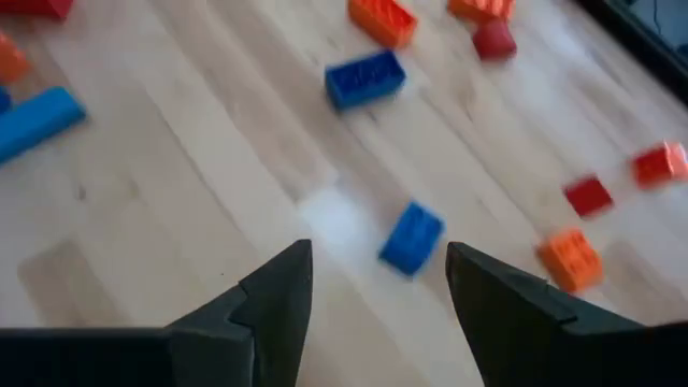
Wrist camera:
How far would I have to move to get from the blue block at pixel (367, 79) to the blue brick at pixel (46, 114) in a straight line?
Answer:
24.4 centimeters
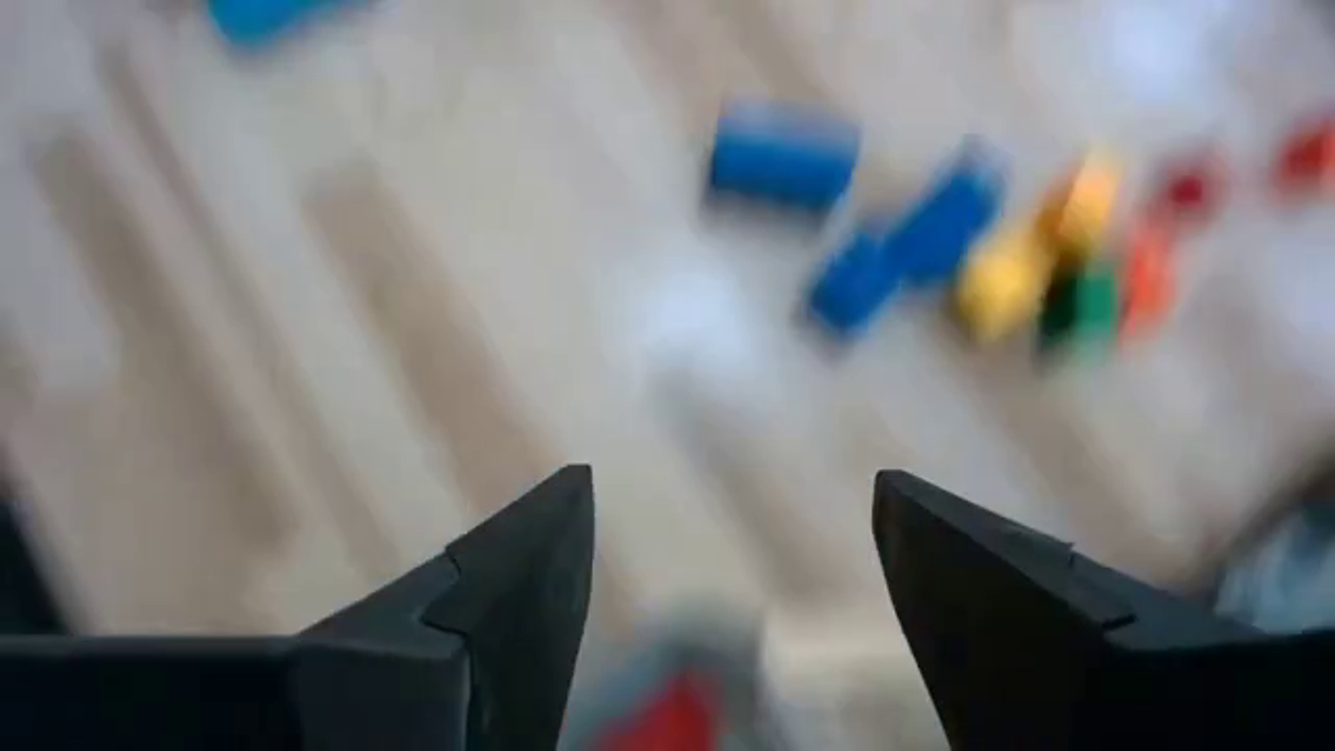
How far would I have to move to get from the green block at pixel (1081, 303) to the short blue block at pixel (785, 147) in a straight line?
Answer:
16.0 centimeters
